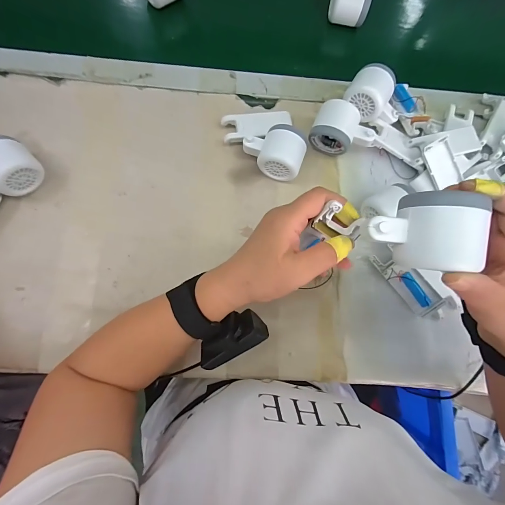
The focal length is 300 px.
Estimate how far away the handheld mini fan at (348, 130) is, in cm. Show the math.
Edges: (309, 132), (421, 153)
Real size: about 16.4 cm
Apparent size = sqrt((421 - 309)^2 + (153 - 132)^2) = 114 px
Distance from the camera = focal length * real size / apparent size = 300 * 16.4 / 114 = 43.2 cm
